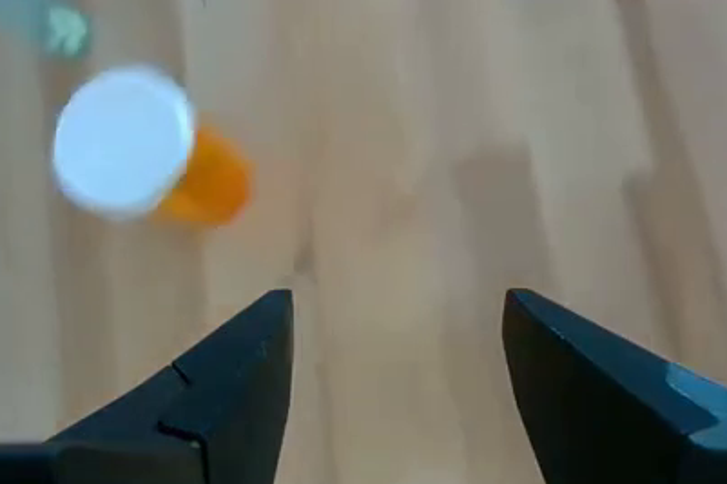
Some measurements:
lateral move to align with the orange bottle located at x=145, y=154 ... left: 7.7 cm
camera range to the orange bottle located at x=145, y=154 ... 18.1 cm
